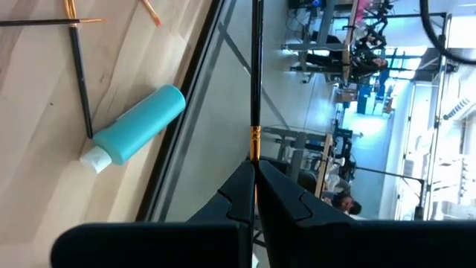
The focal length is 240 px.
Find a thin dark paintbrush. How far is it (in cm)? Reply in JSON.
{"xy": [88, 116], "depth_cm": 29.6}
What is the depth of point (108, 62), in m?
0.309
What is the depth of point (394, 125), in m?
4.246
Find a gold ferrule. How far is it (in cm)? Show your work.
Position in the image: (255, 137)
Edge pixels: (254, 161), (255, 126)
Apparent span = sqrt((255 - 254)^2 + (161 - 126)^2) = 35 px
Physical span: about 1.5 cm
Distance from the camera = focal length * physical span / apparent span = 240 * 1.5 / 35 = 10.3 cm
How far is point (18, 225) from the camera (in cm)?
25.2
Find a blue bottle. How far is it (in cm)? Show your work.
Position in the image: (121, 138)
Edge pixels: (86, 165), (182, 96)
Apparent span = sqrt((182 - 86)^2 + (165 - 96)^2) = 118 px
Physical span: about 16.0 cm
Distance from the camera = focal length * physical span / apparent span = 240 * 16.0 / 118 = 32.5 cm
